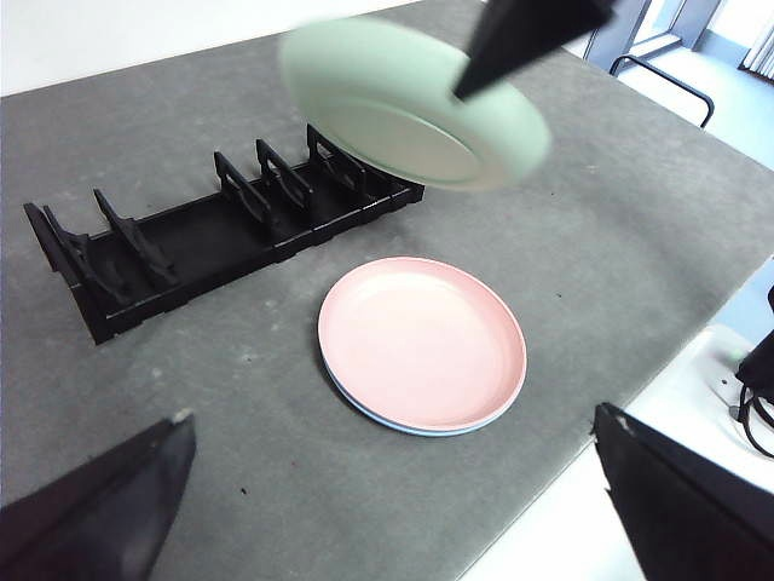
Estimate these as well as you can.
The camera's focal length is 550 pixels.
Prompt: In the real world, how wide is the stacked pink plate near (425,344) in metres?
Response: 0.199 m

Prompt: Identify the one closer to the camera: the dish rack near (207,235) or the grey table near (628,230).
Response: The dish rack

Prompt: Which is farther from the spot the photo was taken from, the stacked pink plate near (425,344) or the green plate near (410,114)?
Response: The stacked pink plate

